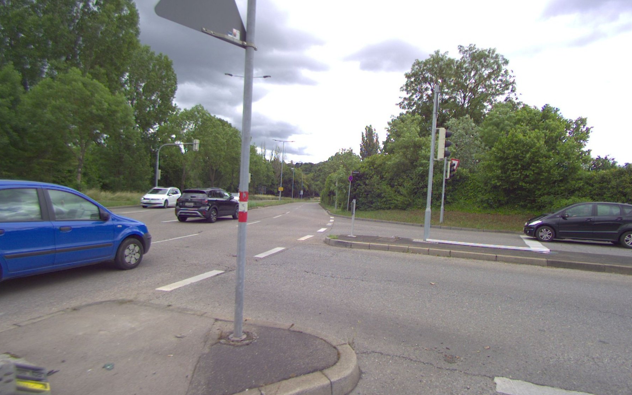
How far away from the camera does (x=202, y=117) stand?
136ft

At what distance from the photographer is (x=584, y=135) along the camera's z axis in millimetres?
18288

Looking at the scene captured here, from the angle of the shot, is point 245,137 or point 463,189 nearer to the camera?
point 245,137

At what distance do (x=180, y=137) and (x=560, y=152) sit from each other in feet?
120

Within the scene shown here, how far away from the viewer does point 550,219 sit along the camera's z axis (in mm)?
13458

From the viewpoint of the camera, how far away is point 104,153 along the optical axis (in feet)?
165

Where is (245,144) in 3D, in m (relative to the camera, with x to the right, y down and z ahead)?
(-0.63, -0.45, 3.09)

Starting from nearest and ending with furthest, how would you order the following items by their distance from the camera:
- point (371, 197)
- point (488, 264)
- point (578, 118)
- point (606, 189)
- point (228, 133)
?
point (488, 264), point (606, 189), point (578, 118), point (371, 197), point (228, 133)

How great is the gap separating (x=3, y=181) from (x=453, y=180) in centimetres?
2040

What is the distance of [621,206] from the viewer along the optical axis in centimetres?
1359

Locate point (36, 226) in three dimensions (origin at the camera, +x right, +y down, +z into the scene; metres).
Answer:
(-3.96, 0.40, 4.93)

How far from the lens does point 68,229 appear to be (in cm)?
533

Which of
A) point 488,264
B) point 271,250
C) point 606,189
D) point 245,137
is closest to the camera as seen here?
point 245,137

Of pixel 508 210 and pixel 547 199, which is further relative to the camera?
pixel 508 210

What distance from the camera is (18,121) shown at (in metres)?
28.6

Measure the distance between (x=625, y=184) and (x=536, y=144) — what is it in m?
3.88

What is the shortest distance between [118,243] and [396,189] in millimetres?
18881

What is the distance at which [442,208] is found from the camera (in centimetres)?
2045

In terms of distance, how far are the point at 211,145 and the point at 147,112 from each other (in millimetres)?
18682

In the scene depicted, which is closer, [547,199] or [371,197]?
[547,199]

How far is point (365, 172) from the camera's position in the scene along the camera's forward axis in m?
24.6

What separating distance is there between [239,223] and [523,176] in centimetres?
2015

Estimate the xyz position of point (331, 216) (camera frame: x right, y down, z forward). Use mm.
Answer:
(992, 1192, 22815)
